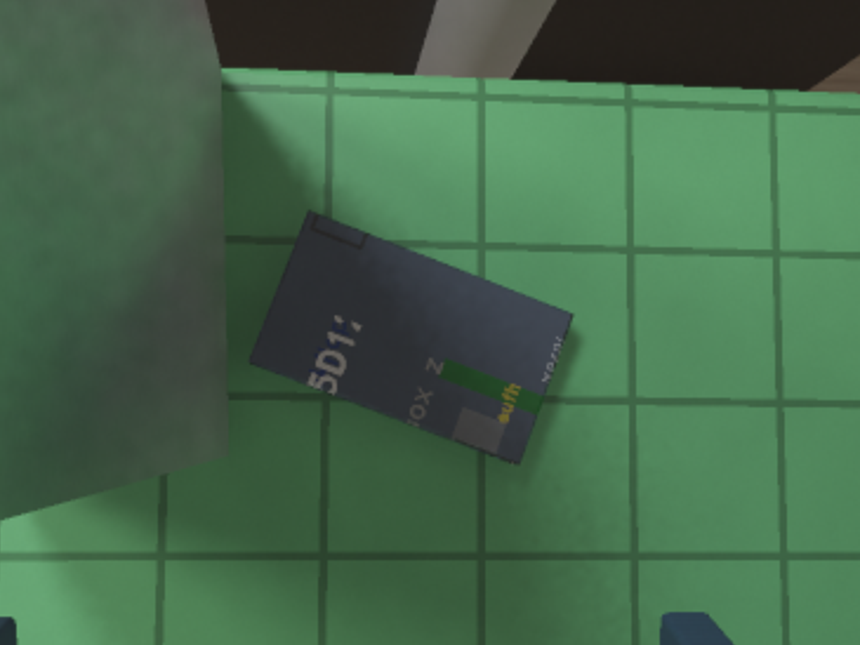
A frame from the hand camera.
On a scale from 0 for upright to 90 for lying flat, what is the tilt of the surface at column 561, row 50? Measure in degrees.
0
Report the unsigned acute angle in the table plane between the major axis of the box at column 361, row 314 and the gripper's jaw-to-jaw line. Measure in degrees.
21
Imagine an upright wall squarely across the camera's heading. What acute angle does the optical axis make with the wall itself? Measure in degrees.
11
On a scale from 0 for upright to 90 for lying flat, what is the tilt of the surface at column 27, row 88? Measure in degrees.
0
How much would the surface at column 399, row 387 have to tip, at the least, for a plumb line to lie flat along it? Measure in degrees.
90
